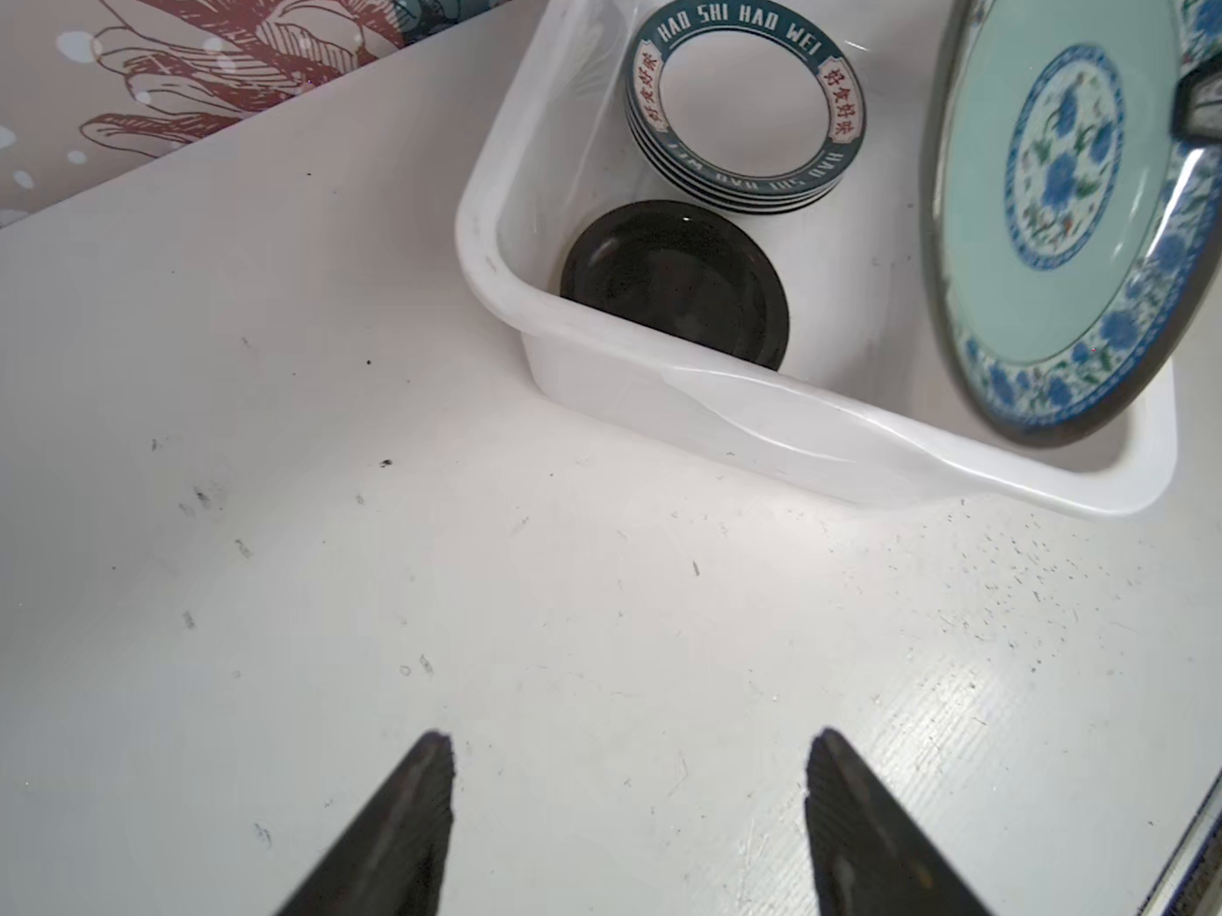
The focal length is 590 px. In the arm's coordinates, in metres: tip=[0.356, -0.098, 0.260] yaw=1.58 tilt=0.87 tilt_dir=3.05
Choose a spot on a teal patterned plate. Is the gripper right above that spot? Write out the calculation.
Teal patterned plate: at (1080, 214)
Spot straight below the gripper: (568, 707)
Offset right in the image ≈ 0.151 m
Offset up in the image ≈ 0.138 m
Image right, in the arm's axes = (cos(yaw), sin(yaw)) = (cos(1.58), sin(1.58)) = (-0.009, 1.000)
Image up, in the arm's axes = (-sin(yaw), cos(yaw)) = (-1.000, -0.009)
Move = offset right × image right + offset up × image up = 0.151 × (-0.009, 1.000) + 0.138 × (-1.000, -0.009) = (-0.139, 0.150) m
Target = tip + move = (0.356, -0.098) + (-0.139, 0.150) = (0.217, 0.052) m
Distance to move = √((-0.139)² + 0.150²) = 0.205 m
Lined up (within 0.02 m)? 0.205 ≥ 0.02, so no
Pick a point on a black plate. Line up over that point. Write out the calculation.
Black plate: at (663, 265)
Spot straight below the gripper: (568, 707)
Offset right in the image ≈ 0.056 m
Offset up in the image ≈ 0.251 m
Image right, in the arm's axes = (cos(yaw), sin(yaw)) = (cos(1.58), sin(1.58)) = (-0.009, 1.000)
Image up, in the arm's axes = (-sin(yaw), cos(yaw)) = (-1.000, -0.009)
Move = offset right × image right + offset up × image up = 0.056 × (-0.009, 1.000) + 0.251 × (-1.000, -0.009) = (-0.252, 0.054) m
Target = tip + move = (0.356, -0.098) + (-0.252, 0.054) = (0.104, -0.044) m
Distance to move = √((-0.252)² + 0.054²) = 0.258 m
Already lined up (within 0.02 m)? 0.258 ≥ 0.02, so no
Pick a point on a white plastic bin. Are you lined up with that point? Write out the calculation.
White plastic bin: at (863, 426)
Spot straight below the gripper: (568, 707)
Offset right in the image ≈ 0.111 m
Offset up in the image ≈ 0.099 m
Image right, in the arm's axes = (cos(yaw), sin(yaw)) = (cos(1.58), sin(1.58)) = (-0.009, 1.000)
Image up, in the arm's axes = (-sin(yaw), cos(yaw)) = (-1.000, -0.009)
Move = offset right × image right + offset up × image up = 0.111 × (-0.009, 1.000) + 0.099 × (-1.000, -0.009) = (-0.100, 0.110) m
Target = tip + move = (0.356, -0.098) + (-0.100, 0.110) = (0.256, 0.012) m
Distance to move = √((-0.100)² + 0.110²) = 0.149 m
Lined up (within 0.02 m)? 0.149 ≥ 0.02, so no
